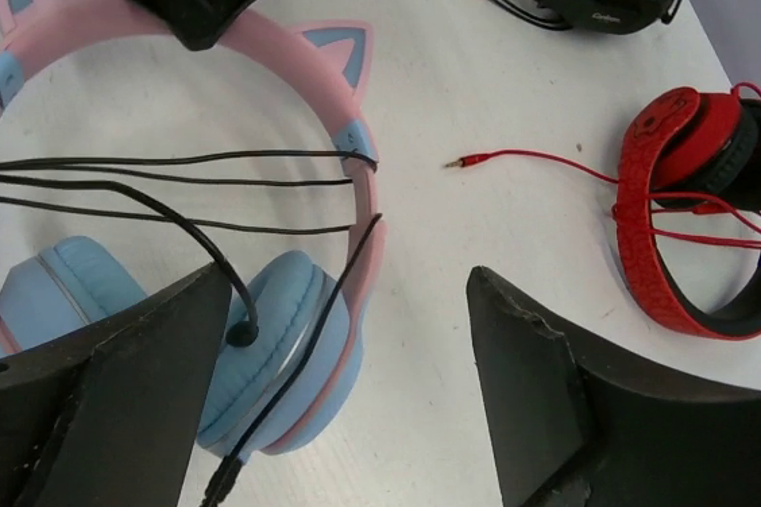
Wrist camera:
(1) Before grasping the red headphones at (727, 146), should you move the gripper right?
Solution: Yes.
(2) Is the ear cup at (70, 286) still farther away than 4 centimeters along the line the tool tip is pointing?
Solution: No.
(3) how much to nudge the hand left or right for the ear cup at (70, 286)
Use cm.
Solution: Should be 9.8 centimeters to the left.
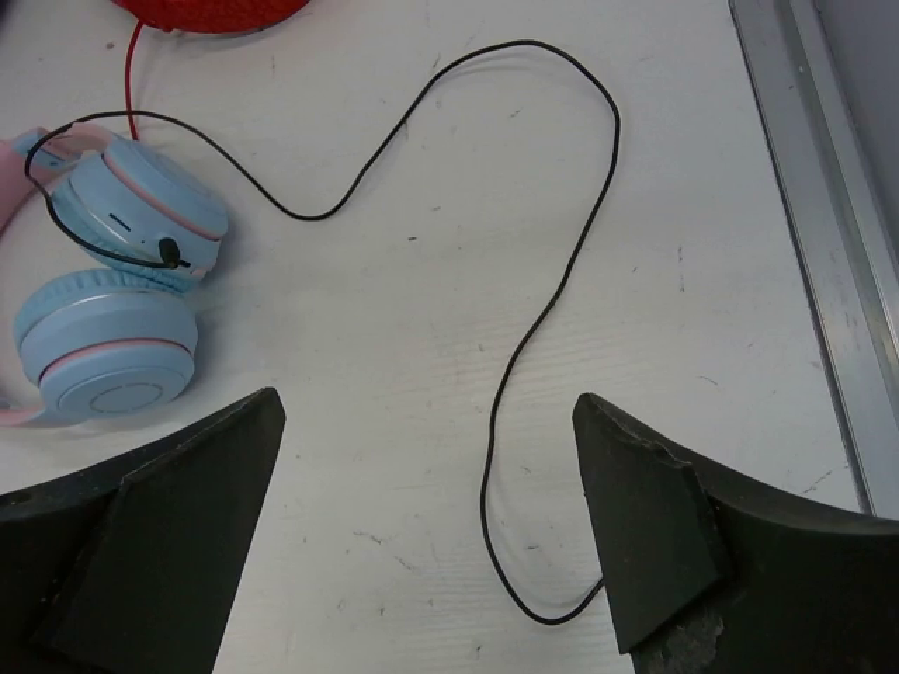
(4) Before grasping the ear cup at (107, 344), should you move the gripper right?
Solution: No.
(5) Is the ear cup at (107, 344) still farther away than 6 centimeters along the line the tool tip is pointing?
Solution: Yes.
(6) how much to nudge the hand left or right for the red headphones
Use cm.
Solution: Should be 13.2 centimeters to the left.
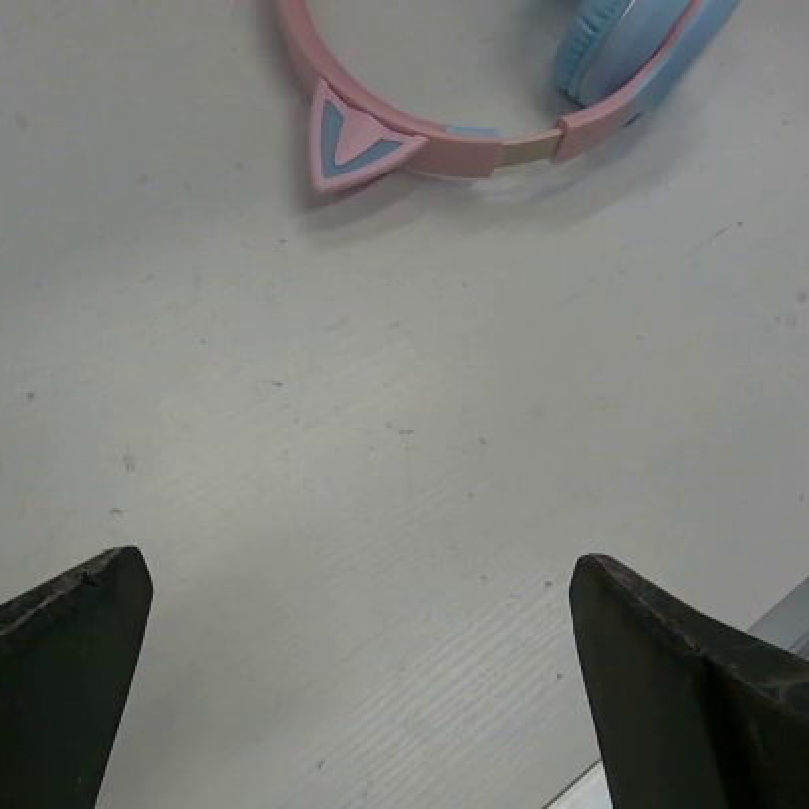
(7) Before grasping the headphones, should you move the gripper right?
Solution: Yes.
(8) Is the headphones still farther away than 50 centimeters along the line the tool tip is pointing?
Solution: No.
